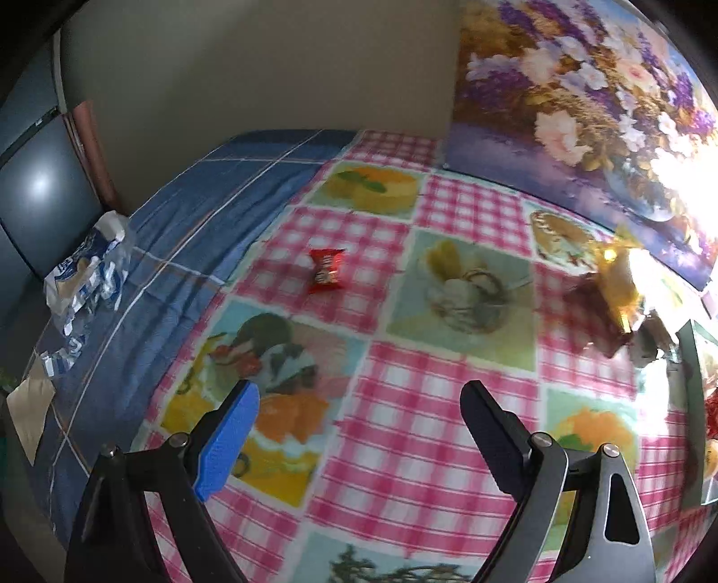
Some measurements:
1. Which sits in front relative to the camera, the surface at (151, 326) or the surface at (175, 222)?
The surface at (151, 326)
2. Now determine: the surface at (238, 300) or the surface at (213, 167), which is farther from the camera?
The surface at (213, 167)
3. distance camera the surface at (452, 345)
Roughly 18.1 cm
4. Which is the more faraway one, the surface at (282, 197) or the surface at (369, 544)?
The surface at (282, 197)
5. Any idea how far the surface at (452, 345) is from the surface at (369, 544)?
Roughly 13.8 cm
